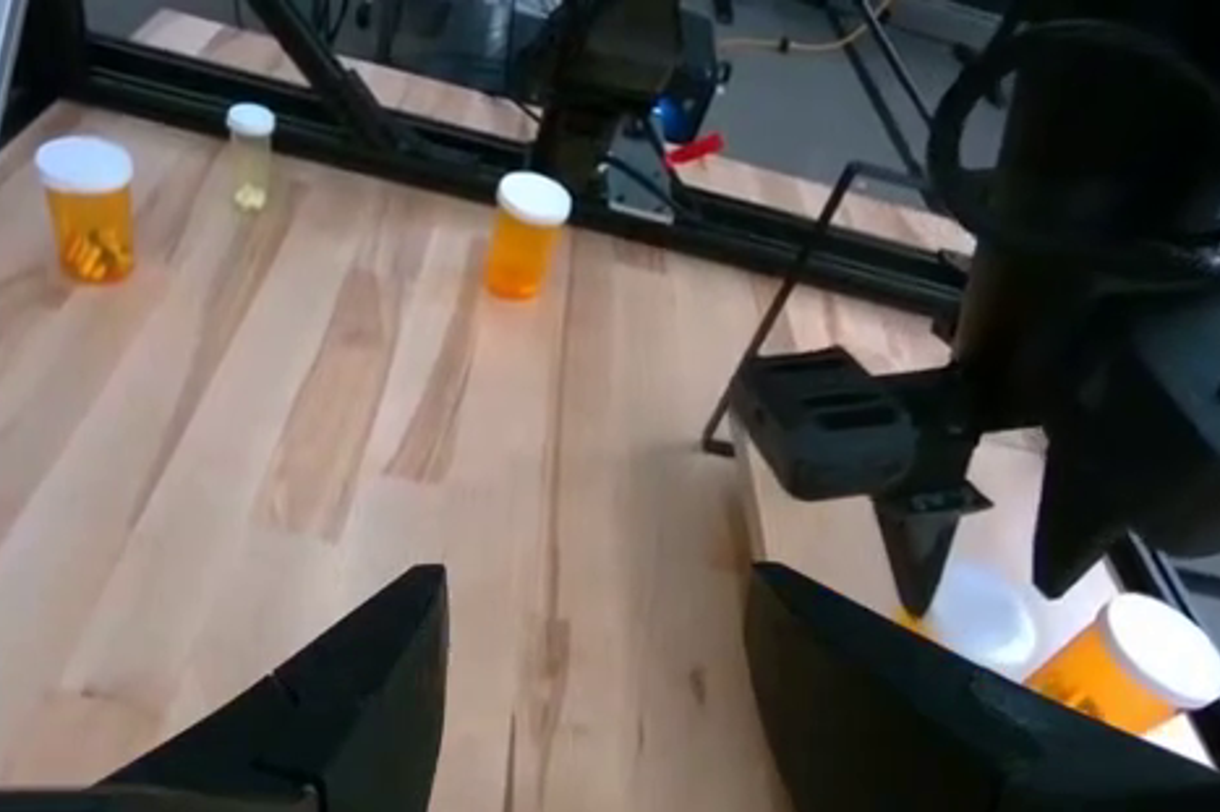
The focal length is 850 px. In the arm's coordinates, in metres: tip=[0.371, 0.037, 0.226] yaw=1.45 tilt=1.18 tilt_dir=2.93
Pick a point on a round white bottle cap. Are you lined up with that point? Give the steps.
Round white bottle cap: pixel (1163, 651)
Where the gripper would land, going straight down: below the picture
Error right in the picture ≈ 0.251 m
Error up in the picture ≈ 0.110 m
Picture right, in the arm's axes = (cos(yaw), sin(yaw)) = (cos(1.45), sin(1.45)) = (0.121, 0.993)
Picture up, in the arm's axes = (-sin(yaw), cos(yaw)) = (-0.993, 0.121)
Move = error right × picture right + error up × picture up = 0.251 × (0.121, 0.993) + 0.110 × (-0.993, 0.121) = (-0.079, 0.263) m
New position = tip + move = (0.371, 0.037) + (-0.079, 0.263) = (0.292, 0.300) m
Length of the move = √((-0.079)² + 0.263²) = 0.275 m
Lined up (within 0.02 m)? 0.275 ≥ 0.02, so no
